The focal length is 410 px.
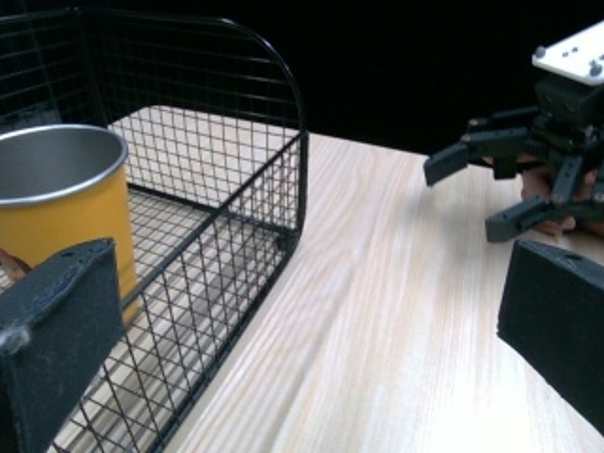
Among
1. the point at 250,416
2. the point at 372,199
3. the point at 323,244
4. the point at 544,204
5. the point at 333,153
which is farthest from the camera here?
the point at 333,153

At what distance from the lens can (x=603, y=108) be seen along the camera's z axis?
11.54 inches

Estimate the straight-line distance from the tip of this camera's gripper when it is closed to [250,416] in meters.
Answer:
0.151

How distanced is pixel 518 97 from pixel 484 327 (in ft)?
1.146

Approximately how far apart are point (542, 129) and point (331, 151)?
233 mm

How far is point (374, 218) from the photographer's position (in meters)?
0.391

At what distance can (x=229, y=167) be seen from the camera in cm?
45.9

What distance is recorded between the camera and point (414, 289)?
0.316 meters

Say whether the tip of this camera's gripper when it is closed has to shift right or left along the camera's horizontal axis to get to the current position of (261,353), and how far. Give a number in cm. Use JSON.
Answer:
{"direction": "left", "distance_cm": 2.8}

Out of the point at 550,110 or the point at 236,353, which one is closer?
the point at 236,353

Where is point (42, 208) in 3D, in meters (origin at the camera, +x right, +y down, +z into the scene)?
(-0.113, -0.008, 0.171)

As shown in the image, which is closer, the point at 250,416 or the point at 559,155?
the point at 250,416

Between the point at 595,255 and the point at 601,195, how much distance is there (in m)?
0.109

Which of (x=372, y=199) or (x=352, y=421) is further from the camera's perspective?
(x=372, y=199)

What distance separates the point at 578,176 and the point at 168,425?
0.308 metres

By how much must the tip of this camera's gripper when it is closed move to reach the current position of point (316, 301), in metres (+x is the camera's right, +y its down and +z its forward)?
(0.008, 0.047, 0.186)

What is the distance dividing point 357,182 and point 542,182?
0.552ft

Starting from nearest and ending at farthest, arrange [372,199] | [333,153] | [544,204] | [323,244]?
[544,204] → [323,244] → [372,199] → [333,153]

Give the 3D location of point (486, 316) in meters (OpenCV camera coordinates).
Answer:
(0.129, 0.063, 0.297)

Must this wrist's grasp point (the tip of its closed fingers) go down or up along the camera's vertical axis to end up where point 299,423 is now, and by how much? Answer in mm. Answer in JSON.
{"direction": "down", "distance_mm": 100}

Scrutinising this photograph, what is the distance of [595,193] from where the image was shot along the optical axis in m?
0.279

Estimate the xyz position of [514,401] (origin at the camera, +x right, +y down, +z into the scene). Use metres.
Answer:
(0.122, 0.101, 0.245)

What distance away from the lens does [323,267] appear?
0.331 m

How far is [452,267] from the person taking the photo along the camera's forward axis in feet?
1.111

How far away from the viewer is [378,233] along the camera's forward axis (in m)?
0.371

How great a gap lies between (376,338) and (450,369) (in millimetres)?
47

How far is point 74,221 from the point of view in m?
0.182
